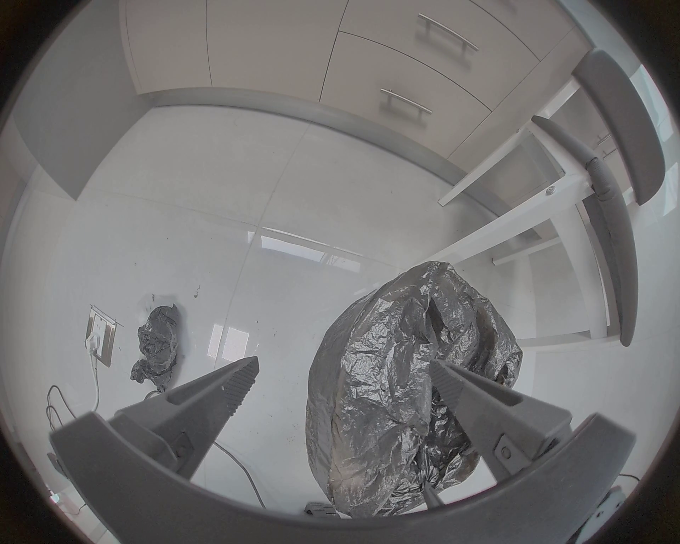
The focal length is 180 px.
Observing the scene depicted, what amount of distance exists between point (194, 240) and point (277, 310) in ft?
0.839

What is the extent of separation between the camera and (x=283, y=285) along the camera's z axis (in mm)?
377

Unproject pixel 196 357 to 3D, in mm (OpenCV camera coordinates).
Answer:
(-290, 172, 287)

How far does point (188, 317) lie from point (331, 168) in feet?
1.745

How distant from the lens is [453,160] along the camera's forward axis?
505mm

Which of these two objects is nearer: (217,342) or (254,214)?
(217,342)

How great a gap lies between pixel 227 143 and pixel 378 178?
1.600 feet

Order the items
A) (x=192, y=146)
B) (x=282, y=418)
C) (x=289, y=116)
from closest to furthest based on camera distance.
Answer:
(x=282, y=418)
(x=192, y=146)
(x=289, y=116)

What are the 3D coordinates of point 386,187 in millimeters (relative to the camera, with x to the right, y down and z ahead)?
(146, -266, 534)

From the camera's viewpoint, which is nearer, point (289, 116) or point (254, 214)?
point (254, 214)

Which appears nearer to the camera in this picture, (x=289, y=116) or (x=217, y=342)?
(x=217, y=342)

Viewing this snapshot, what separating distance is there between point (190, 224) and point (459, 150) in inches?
31.76

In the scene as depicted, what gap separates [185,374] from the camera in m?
0.269

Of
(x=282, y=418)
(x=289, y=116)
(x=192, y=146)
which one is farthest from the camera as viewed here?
(x=289, y=116)

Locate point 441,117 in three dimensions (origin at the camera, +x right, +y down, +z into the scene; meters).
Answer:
(0.296, -0.451, 0.389)

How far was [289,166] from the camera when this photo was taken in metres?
0.463

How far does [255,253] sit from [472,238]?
415 millimetres

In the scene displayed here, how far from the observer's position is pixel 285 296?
373 mm

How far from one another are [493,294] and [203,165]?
3.435 ft

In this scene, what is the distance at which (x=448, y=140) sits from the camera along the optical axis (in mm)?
450

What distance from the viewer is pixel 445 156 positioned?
0.508 metres

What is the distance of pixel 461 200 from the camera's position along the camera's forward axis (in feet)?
2.082

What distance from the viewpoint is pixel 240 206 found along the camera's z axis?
0.397m
